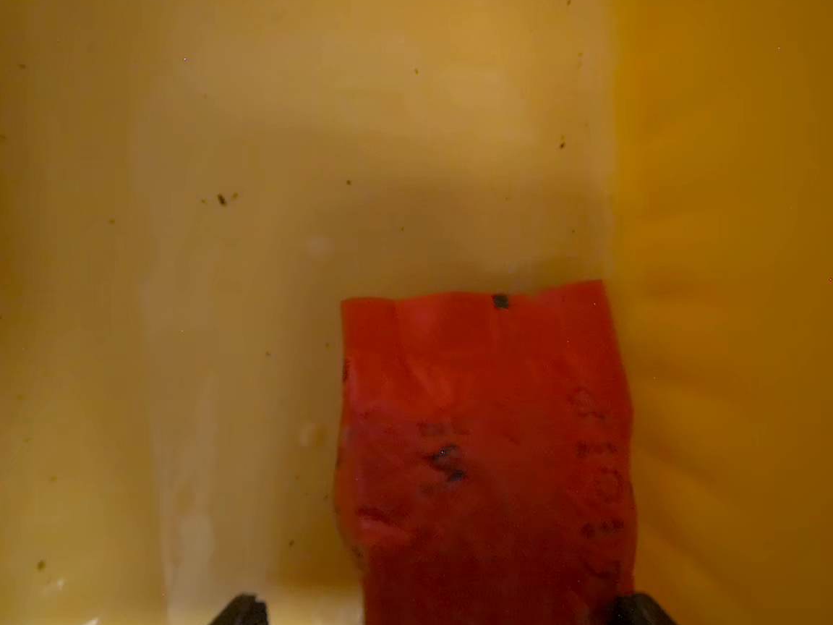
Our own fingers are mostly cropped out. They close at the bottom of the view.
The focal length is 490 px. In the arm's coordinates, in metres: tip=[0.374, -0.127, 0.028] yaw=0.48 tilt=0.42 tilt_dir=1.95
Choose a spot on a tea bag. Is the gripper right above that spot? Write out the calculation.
Tea bag: pixel (484, 477)
Spot straight below the gripper: (444, 613)
Offset right in the picture ≈ 0.006 m
Offset up in the picture ≈ 0.029 m
Picture right, in the arm's axes = (cos(yaw), sin(yaw)) = (cos(0.48), sin(0.48)) = (0.887, 0.462)
Picture up, in the arm's axes = (-sin(yaw), cos(yaw)) = (-0.462, 0.887)
Move = offset right · picture right + offset up · picture up = 0.006 · (0.887, 0.462) + 0.029 · (-0.462, 0.887) = (-0.008, 0.028) m
Goal = tip + move = (0.374, -0.127) + (-0.008, 0.028) = (0.366, -0.099) m
Length of the move = √((-0.008)² + 0.028²) = 0.029 m
Lined up (within 0.02 m)? 0.029 ≥ 0.02, so no
